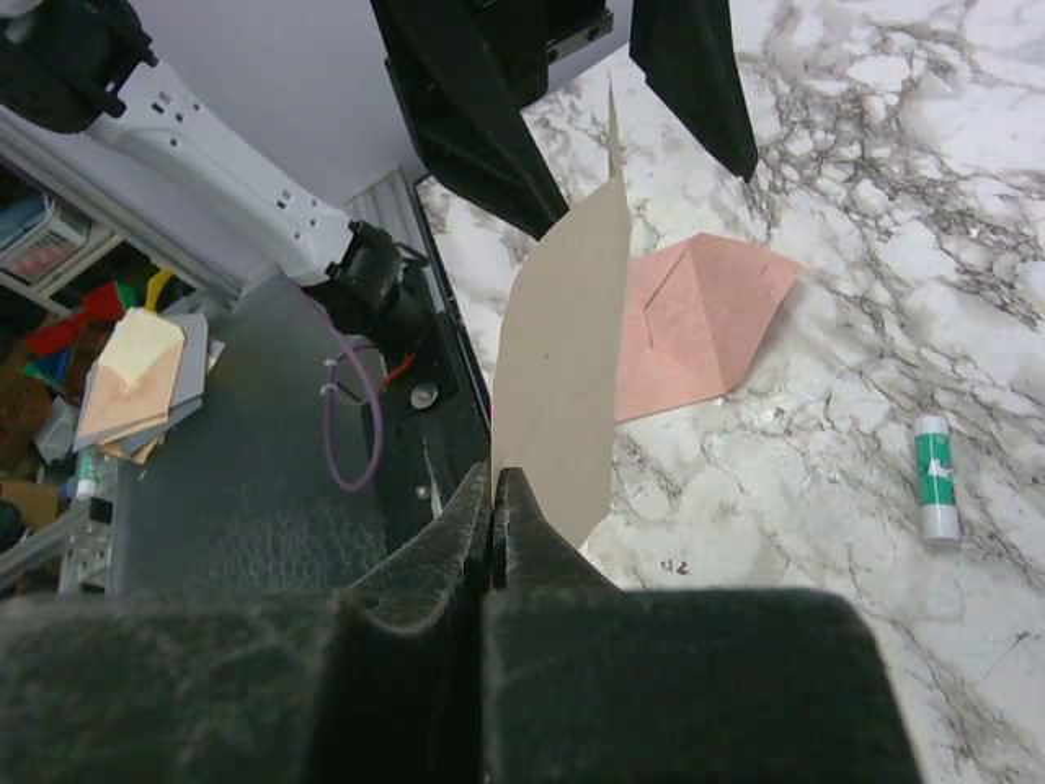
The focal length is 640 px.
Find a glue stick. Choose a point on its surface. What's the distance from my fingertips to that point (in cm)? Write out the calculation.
Where the fingertips would meet: at (502, 480), depth ≈ 14.9 cm
Glue stick: at (941, 526), depth ≈ 38.0 cm
Forward = object depth - fingertip depth = 38.0 - 14.9 = 23.1 cm
Right of the fingertips ≈ 25.4 cm
Down from the fingertips ≈ 5.8 cm
Straight-line distance = √(forward² + right² + down²) = √(23.1² + 25.4² + 5.8²) = 34.8 cm
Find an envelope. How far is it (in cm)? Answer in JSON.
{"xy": [706, 294], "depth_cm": 55.1}
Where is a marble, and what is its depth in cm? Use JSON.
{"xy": [898, 110], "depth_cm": 54.9}
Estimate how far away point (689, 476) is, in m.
0.486
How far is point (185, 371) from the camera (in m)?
0.833
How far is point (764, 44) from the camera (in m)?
0.658
